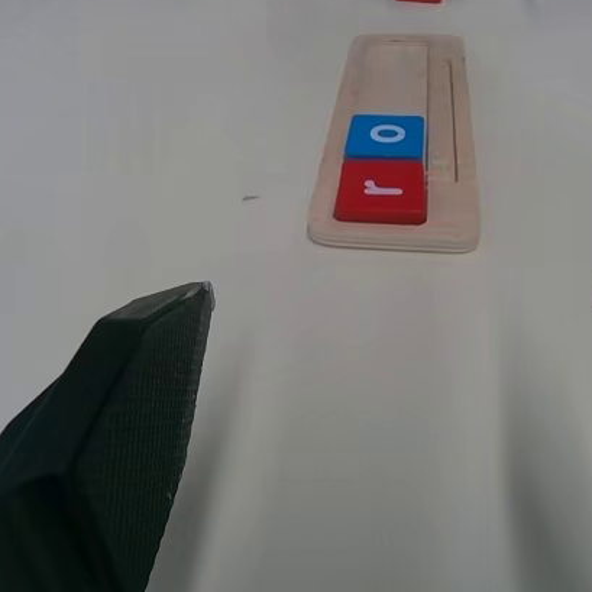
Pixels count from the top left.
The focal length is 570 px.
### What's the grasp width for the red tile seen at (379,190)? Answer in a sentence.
My estimate is 1.2 in.

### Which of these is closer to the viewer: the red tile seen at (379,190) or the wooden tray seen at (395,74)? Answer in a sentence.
I'd say the red tile.

